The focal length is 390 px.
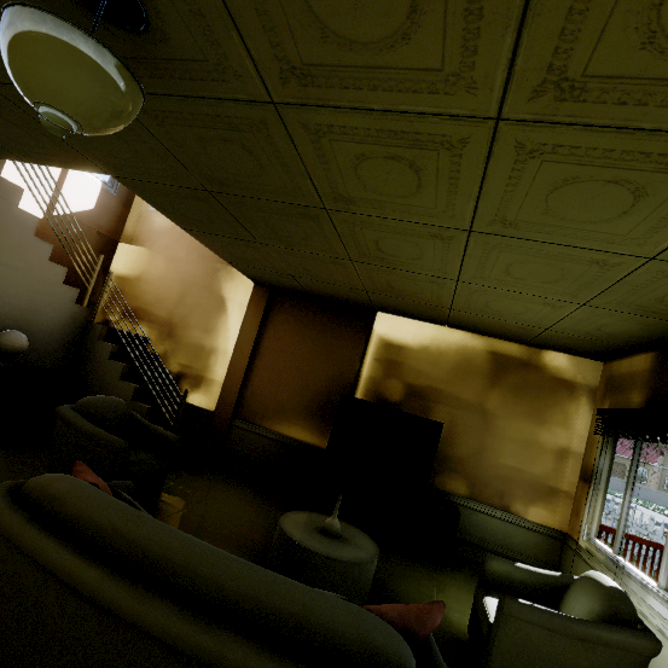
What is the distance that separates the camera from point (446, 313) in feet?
15.4

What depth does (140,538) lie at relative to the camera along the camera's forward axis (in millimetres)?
1417

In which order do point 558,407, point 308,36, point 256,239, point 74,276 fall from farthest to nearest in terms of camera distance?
1. point 74,276
2. point 558,407
3. point 256,239
4. point 308,36

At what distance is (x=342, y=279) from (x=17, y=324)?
4021 mm

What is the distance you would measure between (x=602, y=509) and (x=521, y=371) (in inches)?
67.3

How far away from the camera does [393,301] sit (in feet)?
15.8

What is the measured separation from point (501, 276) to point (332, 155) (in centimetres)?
173

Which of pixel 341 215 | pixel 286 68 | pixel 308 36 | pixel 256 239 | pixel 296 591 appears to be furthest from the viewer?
pixel 256 239

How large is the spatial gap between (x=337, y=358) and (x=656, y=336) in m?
3.54

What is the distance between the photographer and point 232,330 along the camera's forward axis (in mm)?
6113

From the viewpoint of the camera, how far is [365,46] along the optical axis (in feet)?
4.64

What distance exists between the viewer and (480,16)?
3.96 ft

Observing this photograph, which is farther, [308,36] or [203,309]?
[203,309]

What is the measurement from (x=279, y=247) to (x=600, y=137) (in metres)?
2.91

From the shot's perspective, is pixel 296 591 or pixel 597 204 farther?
pixel 597 204

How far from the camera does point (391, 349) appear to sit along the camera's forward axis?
5.49 meters

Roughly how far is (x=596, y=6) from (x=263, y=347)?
5279 millimetres

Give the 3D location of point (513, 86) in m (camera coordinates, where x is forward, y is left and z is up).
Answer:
(1.41, -0.64, 0.88)

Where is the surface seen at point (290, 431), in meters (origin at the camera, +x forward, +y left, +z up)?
(5.59, 0.64, -1.43)

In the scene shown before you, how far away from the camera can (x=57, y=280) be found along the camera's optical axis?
500 cm

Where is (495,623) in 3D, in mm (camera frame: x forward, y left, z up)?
(2331, -979, -1759)

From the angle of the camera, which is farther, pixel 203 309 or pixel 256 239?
pixel 203 309

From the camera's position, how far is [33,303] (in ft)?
15.7
